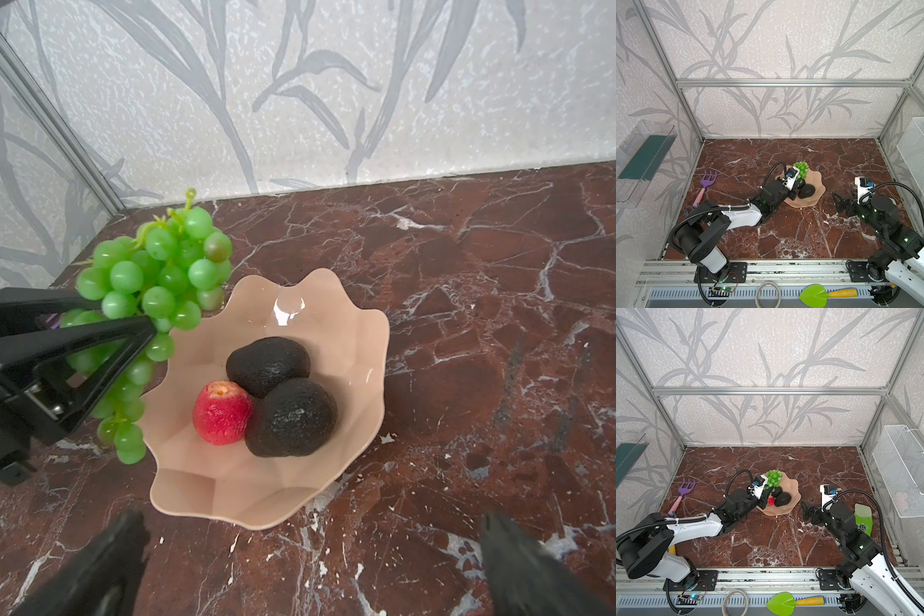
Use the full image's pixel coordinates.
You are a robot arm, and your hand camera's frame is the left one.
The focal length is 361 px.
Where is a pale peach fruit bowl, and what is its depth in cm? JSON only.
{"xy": [308, 309], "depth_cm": 40.3}
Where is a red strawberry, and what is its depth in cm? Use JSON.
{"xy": [221, 412], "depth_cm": 32.6}
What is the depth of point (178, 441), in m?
0.34
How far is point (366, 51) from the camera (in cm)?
49.4
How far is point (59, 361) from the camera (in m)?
0.22
